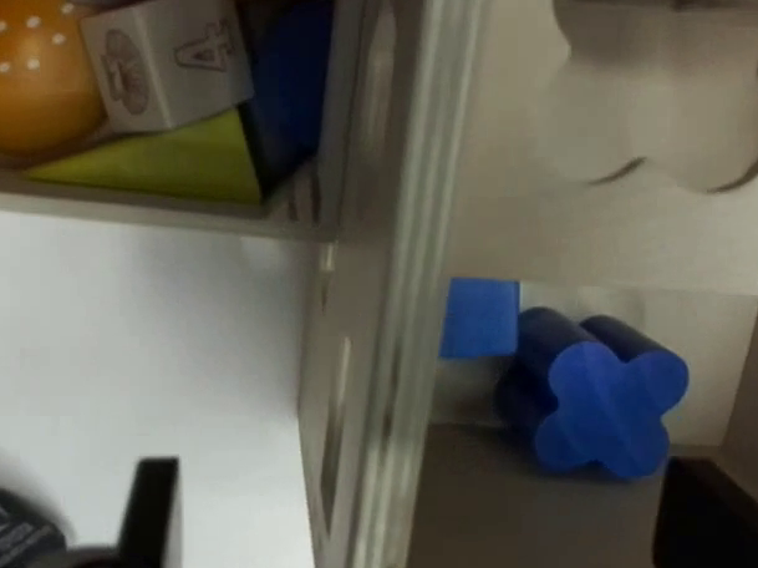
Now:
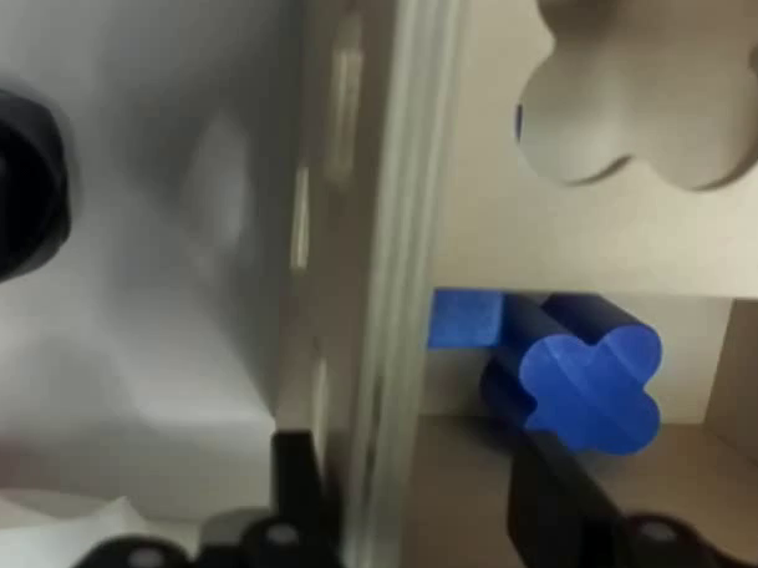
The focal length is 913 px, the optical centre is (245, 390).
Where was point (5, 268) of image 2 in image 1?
out of view
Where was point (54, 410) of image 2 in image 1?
out of view
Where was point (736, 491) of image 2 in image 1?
out of view
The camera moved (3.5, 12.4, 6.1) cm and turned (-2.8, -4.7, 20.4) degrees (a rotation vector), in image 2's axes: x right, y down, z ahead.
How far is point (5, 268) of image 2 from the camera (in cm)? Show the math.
Same point in image 1: out of view, so can't triangulate
Estimated depth ~ 22.1 cm
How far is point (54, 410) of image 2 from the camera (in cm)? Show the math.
Same point in image 1: out of view, so can't triangulate
Estimated depth ~ 28.1 cm
